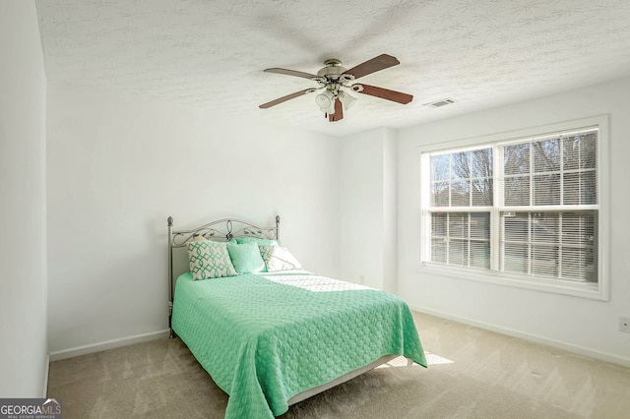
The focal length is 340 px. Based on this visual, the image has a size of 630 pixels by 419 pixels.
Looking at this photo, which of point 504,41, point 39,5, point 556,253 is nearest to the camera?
point 39,5

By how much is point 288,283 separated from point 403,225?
2175mm

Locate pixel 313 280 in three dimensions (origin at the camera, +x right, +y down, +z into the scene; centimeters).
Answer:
(-1, 71, 333)

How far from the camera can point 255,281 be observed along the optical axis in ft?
10.6

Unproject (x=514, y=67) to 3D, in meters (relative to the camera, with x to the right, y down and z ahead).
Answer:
(1.62, -1.16, 2.73)

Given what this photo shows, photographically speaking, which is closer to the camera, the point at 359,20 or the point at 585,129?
the point at 359,20

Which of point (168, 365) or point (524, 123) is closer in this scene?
point (168, 365)

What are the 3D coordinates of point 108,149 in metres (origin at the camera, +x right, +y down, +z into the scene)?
(-2.00, -0.58, 3.25)

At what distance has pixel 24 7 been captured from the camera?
1.38 m

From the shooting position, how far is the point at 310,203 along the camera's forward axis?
16.1 feet

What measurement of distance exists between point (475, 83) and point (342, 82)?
1.35 metres

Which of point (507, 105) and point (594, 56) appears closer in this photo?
point (594, 56)

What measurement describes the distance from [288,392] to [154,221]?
7.69ft

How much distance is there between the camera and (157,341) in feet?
11.2

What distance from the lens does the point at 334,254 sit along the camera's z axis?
519cm

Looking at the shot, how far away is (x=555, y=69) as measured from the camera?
2764 millimetres

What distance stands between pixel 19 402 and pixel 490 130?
170 inches

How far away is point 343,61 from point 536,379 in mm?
2944

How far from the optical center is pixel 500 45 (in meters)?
2.38

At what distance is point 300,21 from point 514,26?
4.45ft

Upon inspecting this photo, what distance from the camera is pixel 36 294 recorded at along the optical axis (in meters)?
1.96

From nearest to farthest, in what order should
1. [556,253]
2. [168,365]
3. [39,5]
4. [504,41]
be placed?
[39,5] → [504,41] → [168,365] → [556,253]

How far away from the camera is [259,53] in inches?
97.2
